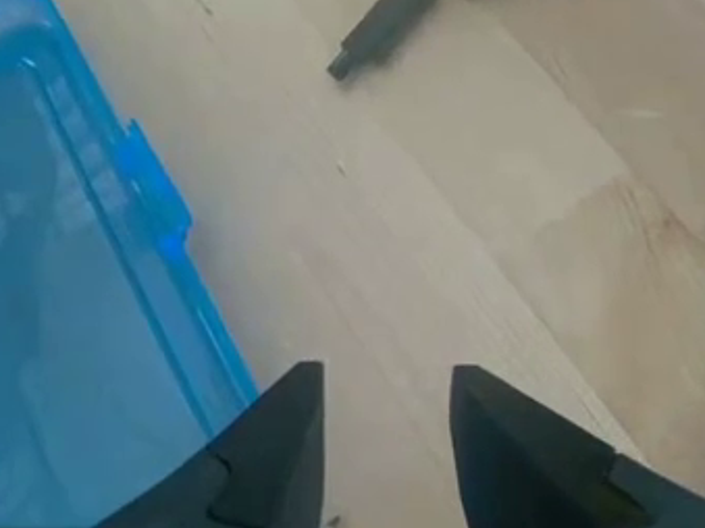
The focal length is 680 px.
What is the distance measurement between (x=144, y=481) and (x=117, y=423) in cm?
2.1

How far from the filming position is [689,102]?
201mm

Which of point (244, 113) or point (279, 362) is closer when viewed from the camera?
point (279, 362)

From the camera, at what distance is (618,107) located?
0.205 metres

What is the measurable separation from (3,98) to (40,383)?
112mm

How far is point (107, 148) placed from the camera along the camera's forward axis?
0.764 feet

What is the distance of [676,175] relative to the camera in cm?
19.6

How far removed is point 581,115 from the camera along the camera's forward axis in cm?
20.6

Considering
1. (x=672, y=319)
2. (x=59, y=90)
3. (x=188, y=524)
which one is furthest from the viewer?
(x=59, y=90)

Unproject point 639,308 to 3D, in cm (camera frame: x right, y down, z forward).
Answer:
(8.0, 1.3, 18.8)

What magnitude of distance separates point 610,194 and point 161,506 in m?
0.171

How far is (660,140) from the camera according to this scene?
0.200 metres

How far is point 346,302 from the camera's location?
0.204 metres

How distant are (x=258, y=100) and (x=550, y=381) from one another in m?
0.131

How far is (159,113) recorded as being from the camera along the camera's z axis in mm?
237

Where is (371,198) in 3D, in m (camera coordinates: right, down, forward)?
(0.006, -0.020, 0.212)

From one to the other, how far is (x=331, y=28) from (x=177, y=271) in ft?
0.322

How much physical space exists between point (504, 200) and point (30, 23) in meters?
0.186

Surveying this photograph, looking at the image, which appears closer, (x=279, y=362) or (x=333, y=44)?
(x=279, y=362)

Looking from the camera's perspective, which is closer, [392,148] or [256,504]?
[256,504]

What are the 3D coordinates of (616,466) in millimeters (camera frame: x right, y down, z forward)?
(28, 22, 71)

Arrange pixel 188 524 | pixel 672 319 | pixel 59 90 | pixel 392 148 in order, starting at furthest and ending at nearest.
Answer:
pixel 59 90 → pixel 392 148 → pixel 672 319 → pixel 188 524

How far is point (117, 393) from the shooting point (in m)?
0.210
